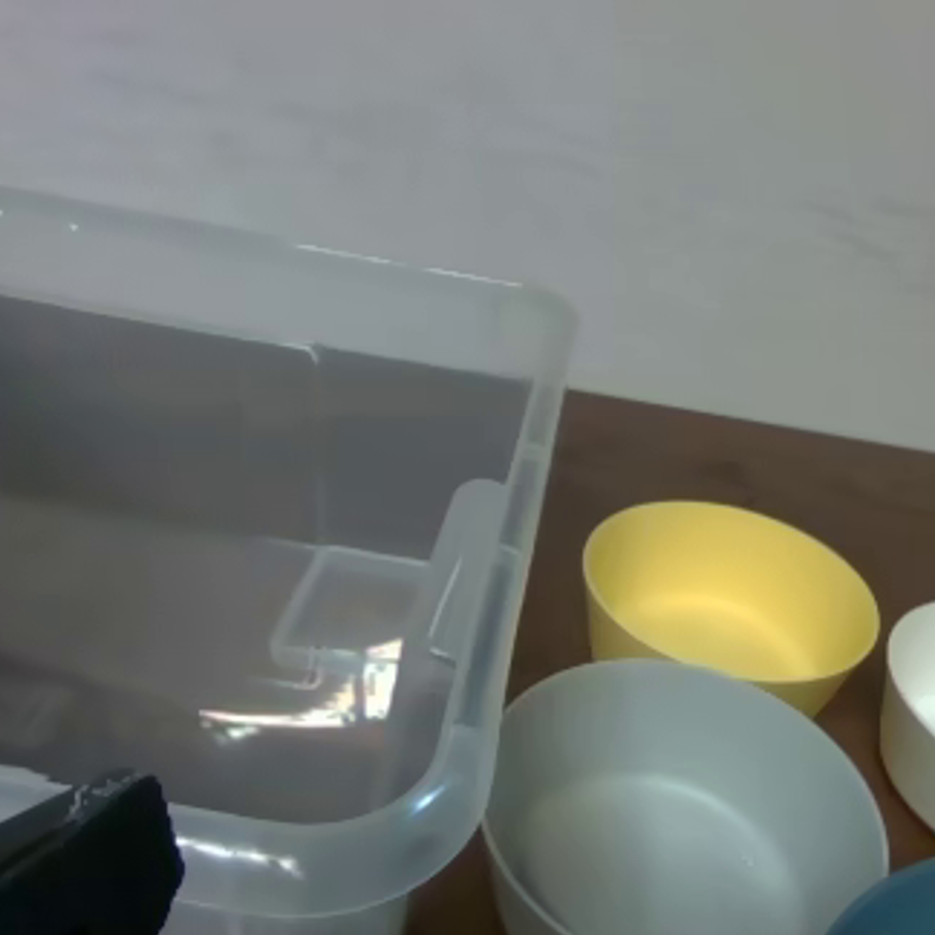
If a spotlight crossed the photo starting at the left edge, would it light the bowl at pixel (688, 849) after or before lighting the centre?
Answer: after
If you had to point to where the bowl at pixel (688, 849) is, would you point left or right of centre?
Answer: right
